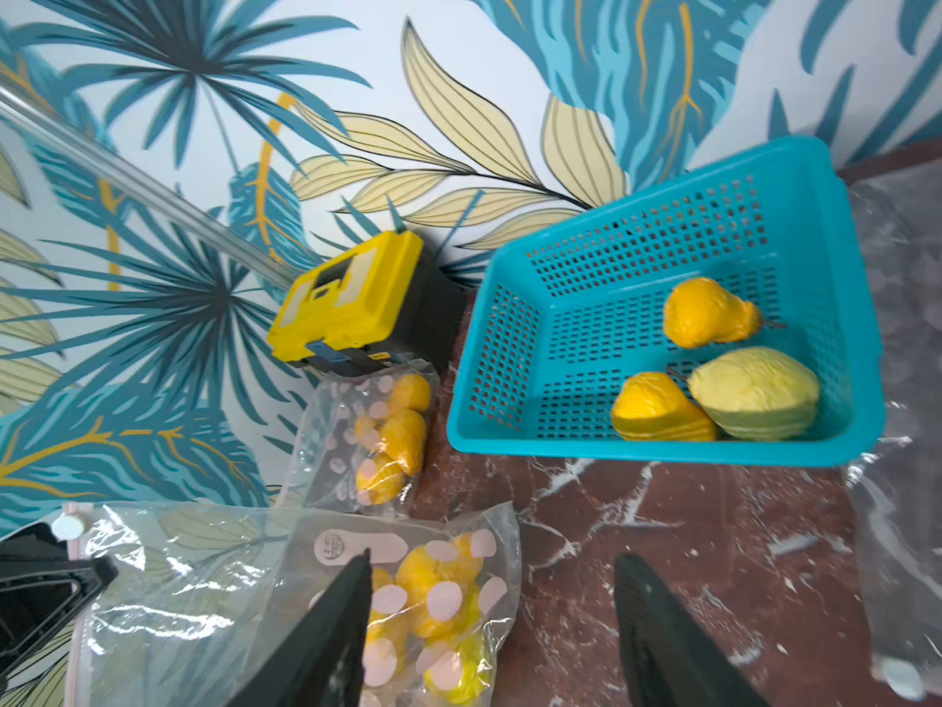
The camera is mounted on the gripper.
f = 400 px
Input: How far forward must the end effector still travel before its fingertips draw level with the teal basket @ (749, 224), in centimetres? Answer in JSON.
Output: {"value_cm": 34.1}
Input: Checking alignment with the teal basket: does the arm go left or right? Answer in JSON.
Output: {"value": "right"}
